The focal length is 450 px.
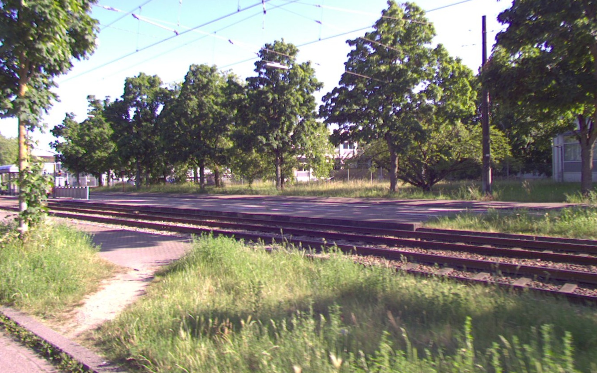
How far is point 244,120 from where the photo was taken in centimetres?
4002

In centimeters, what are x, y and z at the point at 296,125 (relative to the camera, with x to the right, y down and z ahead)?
(-14, -578, 4319)

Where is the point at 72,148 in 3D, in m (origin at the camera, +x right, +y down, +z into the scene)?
(-34.21, -5.69, 68.63)

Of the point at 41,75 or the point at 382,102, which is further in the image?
the point at 382,102

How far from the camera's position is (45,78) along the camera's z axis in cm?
865

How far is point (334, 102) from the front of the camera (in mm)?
31805

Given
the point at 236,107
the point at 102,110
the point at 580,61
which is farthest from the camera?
the point at 102,110

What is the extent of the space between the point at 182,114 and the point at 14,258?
3835 centimetres

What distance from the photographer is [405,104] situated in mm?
31104

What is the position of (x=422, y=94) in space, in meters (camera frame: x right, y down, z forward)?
(8.64, -6.28, 30.71)

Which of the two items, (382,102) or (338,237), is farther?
(382,102)

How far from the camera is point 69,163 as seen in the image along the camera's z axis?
72.6 m

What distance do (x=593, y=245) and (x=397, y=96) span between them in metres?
20.2

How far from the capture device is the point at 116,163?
62054 mm

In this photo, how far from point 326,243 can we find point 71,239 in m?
5.90

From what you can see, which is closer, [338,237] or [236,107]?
[338,237]

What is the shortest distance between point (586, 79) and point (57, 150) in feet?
234

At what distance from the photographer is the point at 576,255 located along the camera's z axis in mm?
8385

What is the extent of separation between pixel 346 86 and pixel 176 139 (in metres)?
23.1

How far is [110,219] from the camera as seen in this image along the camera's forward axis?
19.3 metres

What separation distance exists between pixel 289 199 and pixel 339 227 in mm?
18819

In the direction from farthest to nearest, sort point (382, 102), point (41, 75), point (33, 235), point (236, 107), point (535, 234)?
point (236, 107)
point (382, 102)
point (535, 234)
point (41, 75)
point (33, 235)

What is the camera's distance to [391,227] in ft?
44.0
